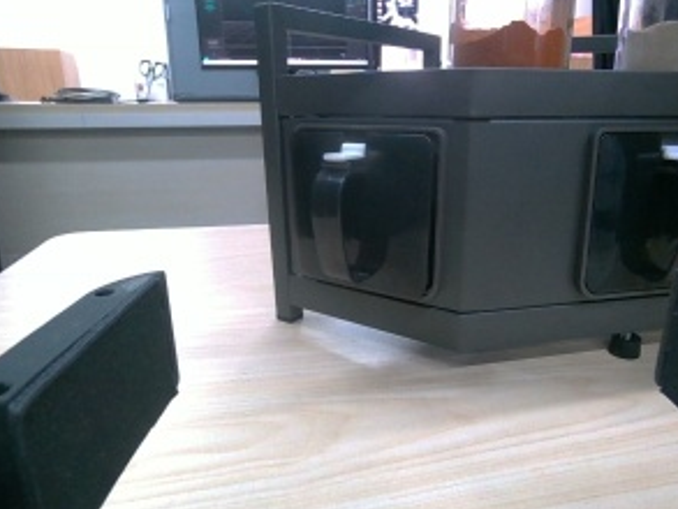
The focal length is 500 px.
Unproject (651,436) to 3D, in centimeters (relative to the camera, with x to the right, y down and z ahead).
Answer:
(12.2, 7.1, 18.8)

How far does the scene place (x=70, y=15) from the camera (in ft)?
10.52

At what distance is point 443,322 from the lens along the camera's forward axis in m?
0.23

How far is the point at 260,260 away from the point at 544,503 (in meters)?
0.32

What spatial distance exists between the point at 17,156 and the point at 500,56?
5.120 feet

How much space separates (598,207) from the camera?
0.23 metres

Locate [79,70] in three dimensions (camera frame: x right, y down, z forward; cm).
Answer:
(-166.0, -118.3, 330.8)

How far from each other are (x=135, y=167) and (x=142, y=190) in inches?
2.80

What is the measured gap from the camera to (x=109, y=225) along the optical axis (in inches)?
61.57

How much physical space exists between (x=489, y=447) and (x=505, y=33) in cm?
20.8

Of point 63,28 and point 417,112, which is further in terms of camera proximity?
point 63,28

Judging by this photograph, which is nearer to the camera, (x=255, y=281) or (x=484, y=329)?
(x=484, y=329)

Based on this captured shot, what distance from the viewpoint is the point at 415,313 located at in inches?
9.36

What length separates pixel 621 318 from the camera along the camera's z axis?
247 mm

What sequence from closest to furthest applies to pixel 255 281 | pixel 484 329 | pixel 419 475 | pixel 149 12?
pixel 419 475 → pixel 484 329 → pixel 255 281 → pixel 149 12

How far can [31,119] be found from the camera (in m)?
1.43

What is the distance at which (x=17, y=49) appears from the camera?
10.377 feet
